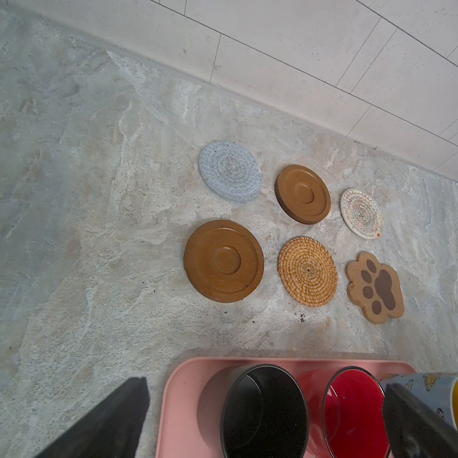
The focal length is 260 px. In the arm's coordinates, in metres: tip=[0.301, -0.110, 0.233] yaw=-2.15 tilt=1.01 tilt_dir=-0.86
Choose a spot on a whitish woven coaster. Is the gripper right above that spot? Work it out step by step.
Whitish woven coaster: pixel (229, 167)
Where the gripper would land: (178, 390)
Error right in the image: about 0.032 m
Error up in the image: about 0.296 m
Image right, in the arm's axes = (cos(yaw), sin(yaw)) = (cos(-2.15), sin(-2.15)) = (-0.547, -0.837)
Image up, in the arm's axes = (-sin(yaw), cos(yaw)) = (0.837, -0.547)
Move = error right * image right + error up * image up = 0.032 * (-0.547, -0.837) + 0.296 * (0.837, -0.547) = (0.230, -0.189) m
Goal = tip + move = (0.301, -0.110) + (0.230, -0.189) = (0.531, -0.299) m
Distance to move = sqrt(0.230^2 + (-0.189)^2) = 0.298 m
Lined up (within 0.02 m)? 0.298 >= 0.02, so no
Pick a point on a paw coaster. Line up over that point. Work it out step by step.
Paw coaster: pixel (374, 288)
Where the gripper would land: (178, 390)
Error right in the image: about 0.306 m
Error up in the image: about 0.143 m
Image right, in the arm's axes = (cos(yaw), sin(yaw)) = (cos(-2.15), sin(-2.15)) = (-0.547, -0.837)
Image up, in the arm's axes = (-sin(yaw), cos(yaw)) = (0.837, -0.547)
Move = error right * image right + error up * image up = 0.306 * (-0.547, -0.837) + 0.143 * (0.837, -0.547) = (-0.048, -0.334) m
Goal = tip + move = (0.301, -0.110) + (-0.048, -0.334) = (0.253, -0.444) m
Distance to move = sqrt((-0.048)^2 + (-0.334)^2) = 0.337 m
Lined up already (within 0.02 m)? 0.337 >= 0.02, so no
